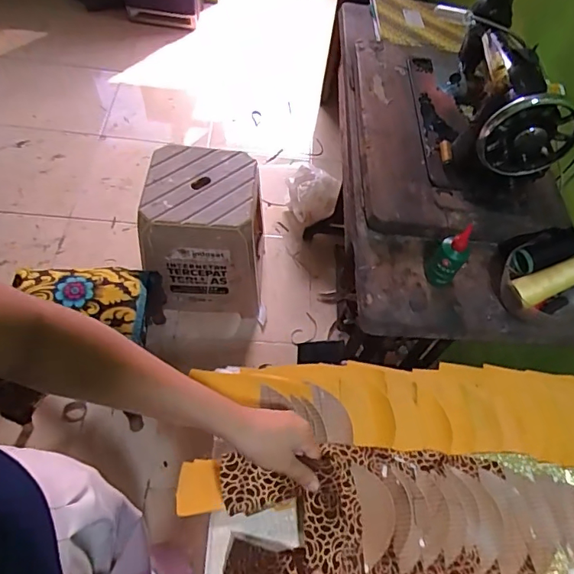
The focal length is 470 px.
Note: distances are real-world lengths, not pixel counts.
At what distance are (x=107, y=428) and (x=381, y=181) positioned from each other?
962 millimetres

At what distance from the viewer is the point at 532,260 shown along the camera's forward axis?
2.131 feet

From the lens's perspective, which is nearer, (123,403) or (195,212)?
(123,403)

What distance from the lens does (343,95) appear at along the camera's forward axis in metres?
0.963

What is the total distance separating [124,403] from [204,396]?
6.8 centimetres

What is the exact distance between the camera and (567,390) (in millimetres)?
594

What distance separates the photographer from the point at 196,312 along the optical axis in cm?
148.9

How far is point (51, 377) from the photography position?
395mm

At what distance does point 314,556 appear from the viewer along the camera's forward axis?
0.474 m

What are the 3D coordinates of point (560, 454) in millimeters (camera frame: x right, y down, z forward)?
(337, 205, 565)

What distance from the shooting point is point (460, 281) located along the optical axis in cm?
70.2

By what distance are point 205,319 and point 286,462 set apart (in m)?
1.052

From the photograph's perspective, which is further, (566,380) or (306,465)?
(566,380)

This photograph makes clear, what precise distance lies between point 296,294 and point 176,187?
1.802 feet

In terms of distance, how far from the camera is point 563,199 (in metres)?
0.850

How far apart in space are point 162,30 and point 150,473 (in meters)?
2.150

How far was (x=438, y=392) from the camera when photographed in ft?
1.920

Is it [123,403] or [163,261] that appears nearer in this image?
[123,403]

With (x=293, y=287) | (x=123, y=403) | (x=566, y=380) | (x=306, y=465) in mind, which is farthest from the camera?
(x=293, y=287)

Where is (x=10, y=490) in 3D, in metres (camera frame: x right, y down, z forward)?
(-0.240, 0.176, 0.435)

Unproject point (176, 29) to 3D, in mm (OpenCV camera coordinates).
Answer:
(-559, -1319, 2366)

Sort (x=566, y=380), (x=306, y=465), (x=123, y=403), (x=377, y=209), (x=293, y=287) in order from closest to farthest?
(x=123, y=403), (x=306, y=465), (x=566, y=380), (x=377, y=209), (x=293, y=287)

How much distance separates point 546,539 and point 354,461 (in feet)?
0.752
